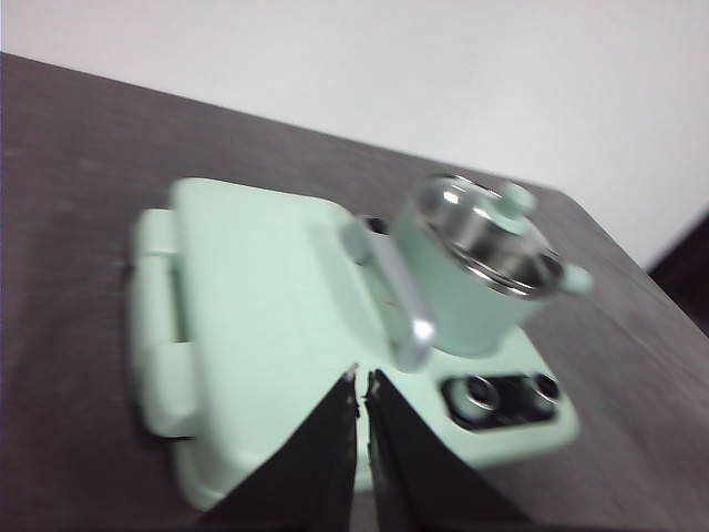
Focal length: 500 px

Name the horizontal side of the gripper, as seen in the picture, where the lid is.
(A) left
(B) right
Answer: B
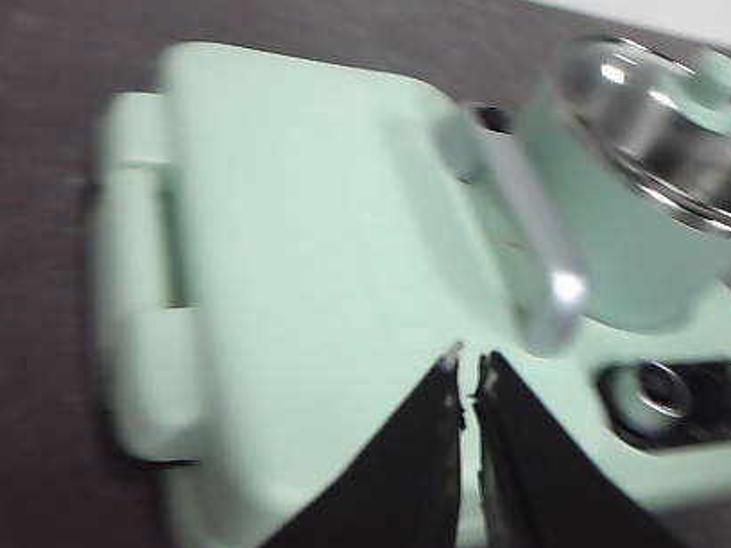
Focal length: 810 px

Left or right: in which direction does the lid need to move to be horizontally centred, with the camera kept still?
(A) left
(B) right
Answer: A
